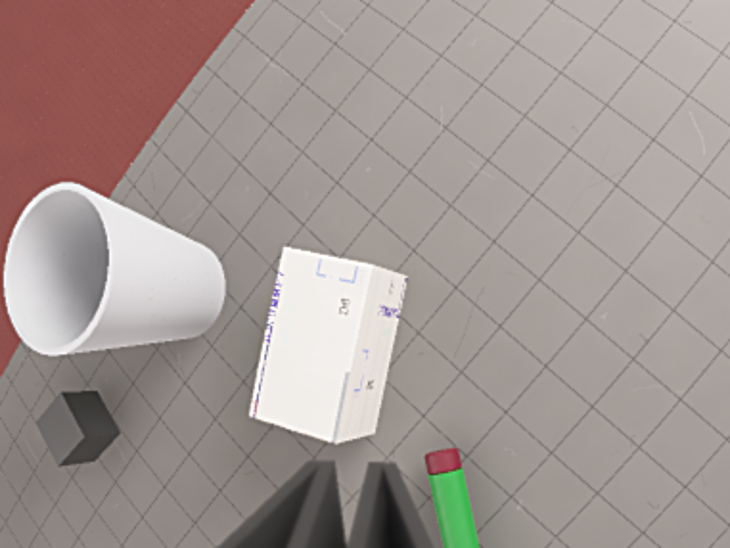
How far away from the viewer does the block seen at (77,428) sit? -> 0.350m
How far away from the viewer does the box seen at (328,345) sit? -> 0.281m
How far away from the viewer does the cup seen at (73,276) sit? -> 0.326m
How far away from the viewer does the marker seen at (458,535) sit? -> 0.280m
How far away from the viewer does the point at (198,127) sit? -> 0.377m
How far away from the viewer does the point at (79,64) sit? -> 1.411m
